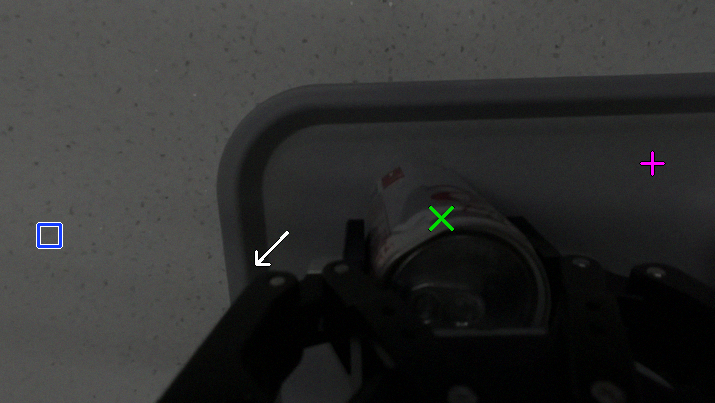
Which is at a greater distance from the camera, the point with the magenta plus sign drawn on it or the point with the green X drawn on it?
The point with the magenta plus sign drawn on it.
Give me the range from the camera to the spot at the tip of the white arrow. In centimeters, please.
22.9 centimeters.
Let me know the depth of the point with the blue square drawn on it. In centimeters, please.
23.6 centimeters.
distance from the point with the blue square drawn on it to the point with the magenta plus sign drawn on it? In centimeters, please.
34.2 centimeters.
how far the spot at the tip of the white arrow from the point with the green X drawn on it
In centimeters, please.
13.1 centimeters.
